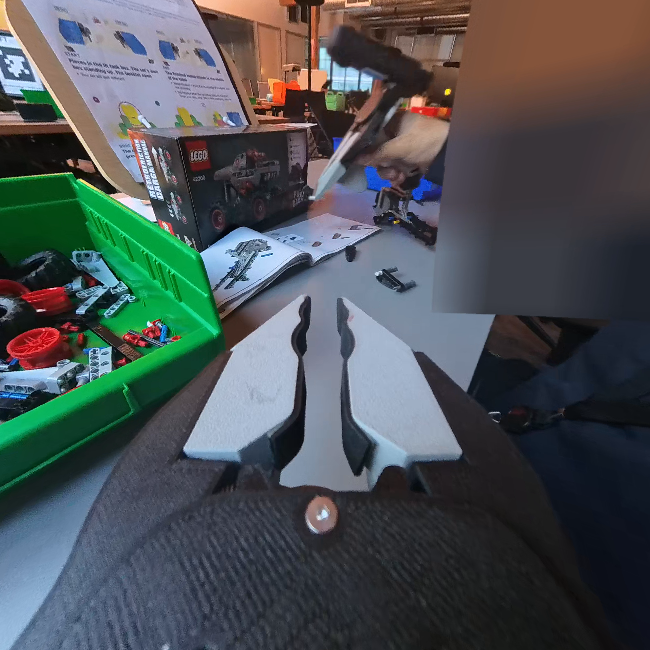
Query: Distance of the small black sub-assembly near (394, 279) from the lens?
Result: Around 33.7 cm.
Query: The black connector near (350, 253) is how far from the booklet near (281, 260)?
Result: I'd say 11.1 cm.
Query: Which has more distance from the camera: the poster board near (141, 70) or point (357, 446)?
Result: the poster board near (141, 70)
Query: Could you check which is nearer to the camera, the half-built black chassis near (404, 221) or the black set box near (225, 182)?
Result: I'd say the black set box.
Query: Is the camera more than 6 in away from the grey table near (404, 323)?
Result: yes
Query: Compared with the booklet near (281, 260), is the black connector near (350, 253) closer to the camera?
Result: no
